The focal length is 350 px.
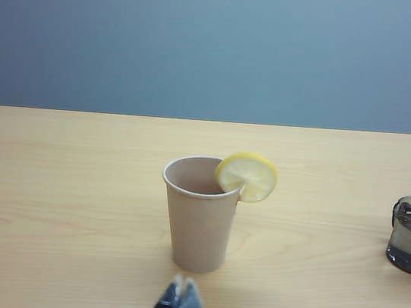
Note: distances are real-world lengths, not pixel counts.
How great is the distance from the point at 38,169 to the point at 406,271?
1.557 feet

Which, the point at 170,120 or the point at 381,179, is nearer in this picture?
the point at 381,179

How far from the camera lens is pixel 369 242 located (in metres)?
0.388

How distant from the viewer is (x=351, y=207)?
45.3cm

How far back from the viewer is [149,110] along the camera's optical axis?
733mm

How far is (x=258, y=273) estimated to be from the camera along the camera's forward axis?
1.100ft

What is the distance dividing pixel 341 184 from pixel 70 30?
557mm

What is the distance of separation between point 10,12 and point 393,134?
789 millimetres

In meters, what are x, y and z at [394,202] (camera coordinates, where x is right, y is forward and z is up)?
(0.258, 0.469, -0.067)

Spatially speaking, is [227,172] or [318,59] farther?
[318,59]

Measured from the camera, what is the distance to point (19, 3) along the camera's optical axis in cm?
65.5

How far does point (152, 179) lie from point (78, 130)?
231 millimetres

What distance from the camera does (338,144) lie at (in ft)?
2.134

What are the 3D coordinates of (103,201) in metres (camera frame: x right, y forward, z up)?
(-0.126, 0.434, -0.059)

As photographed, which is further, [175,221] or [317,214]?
[317,214]

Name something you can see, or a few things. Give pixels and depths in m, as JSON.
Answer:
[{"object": "lemon-slice cup", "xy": [201, 213], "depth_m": 0.292}]

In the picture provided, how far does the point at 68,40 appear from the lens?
2.222 ft

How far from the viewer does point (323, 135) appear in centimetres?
69.0
